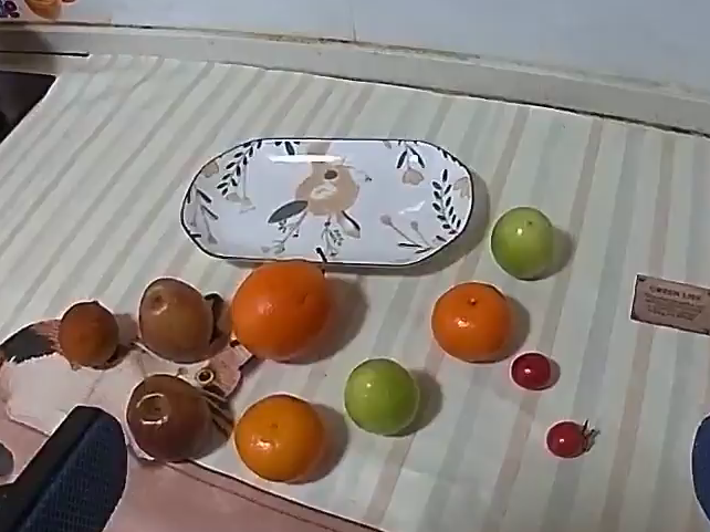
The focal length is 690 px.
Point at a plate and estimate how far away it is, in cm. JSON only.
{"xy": [331, 201], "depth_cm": 65.7}
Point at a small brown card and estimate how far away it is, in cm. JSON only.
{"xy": [662, 302], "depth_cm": 55.5}
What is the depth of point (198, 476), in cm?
47.8
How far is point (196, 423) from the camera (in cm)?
47.3
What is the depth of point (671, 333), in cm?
53.4
